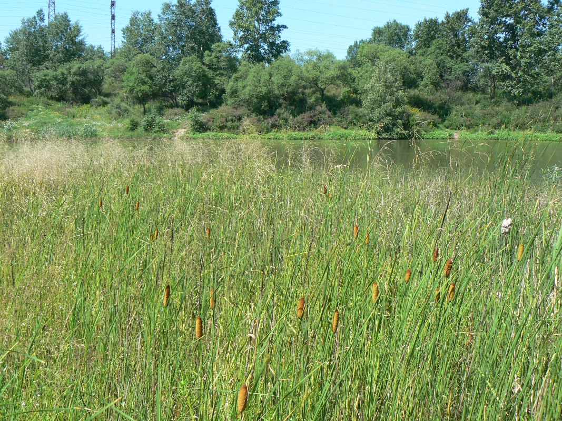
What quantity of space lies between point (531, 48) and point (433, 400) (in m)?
38.8

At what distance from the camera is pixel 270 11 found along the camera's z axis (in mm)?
44344

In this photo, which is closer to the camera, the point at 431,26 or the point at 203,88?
the point at 203,88

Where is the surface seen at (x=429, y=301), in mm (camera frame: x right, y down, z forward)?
(446, 275, 1290)

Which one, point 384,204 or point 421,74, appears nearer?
point 384,204

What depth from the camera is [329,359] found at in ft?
4.09

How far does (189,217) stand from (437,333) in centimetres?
233

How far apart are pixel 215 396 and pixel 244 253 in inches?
55.0

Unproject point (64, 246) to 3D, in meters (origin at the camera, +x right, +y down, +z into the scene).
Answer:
(-1.34, 0.22, 2.65)

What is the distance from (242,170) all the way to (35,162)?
9.22 feet

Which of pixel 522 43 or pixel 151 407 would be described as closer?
pixel 151 407

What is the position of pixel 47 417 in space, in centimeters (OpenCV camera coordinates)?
(-69, 61, 126)

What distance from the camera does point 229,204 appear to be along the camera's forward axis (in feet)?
10.8

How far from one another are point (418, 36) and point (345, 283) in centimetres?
5380

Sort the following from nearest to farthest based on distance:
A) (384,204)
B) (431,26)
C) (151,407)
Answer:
(151,407) < (384,204) < (431,26)

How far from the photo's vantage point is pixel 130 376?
60.1 inches

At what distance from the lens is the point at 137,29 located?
49031 mm

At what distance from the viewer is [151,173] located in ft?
16.5

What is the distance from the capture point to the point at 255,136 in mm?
7492

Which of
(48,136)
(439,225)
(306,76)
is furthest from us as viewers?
(306,76)

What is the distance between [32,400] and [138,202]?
35.5 inches

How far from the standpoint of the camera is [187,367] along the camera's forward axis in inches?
60.1

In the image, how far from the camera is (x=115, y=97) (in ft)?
118
